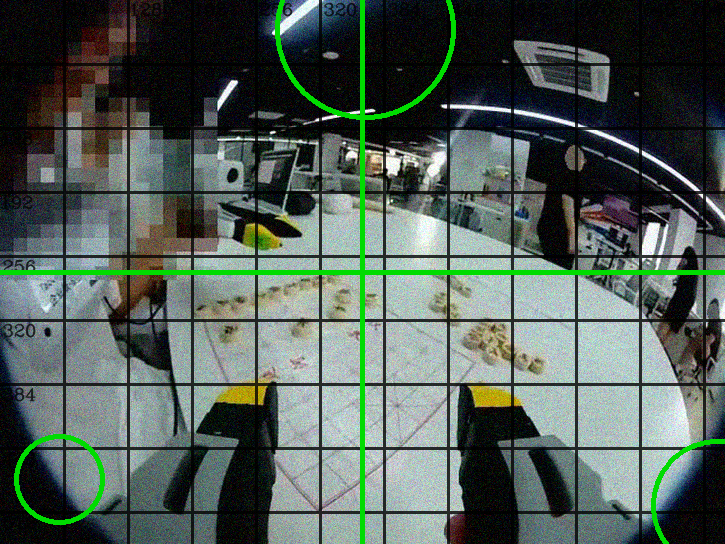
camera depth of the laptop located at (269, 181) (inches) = 34
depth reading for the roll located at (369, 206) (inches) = 47
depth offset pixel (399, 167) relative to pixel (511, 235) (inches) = 90
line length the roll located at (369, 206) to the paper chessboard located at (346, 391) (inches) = 43
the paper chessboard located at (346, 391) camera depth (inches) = 9
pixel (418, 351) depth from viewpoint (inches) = 11
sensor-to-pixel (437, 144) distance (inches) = 189
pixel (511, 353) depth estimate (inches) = 11
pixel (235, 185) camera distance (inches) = 12
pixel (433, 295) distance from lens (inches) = 17
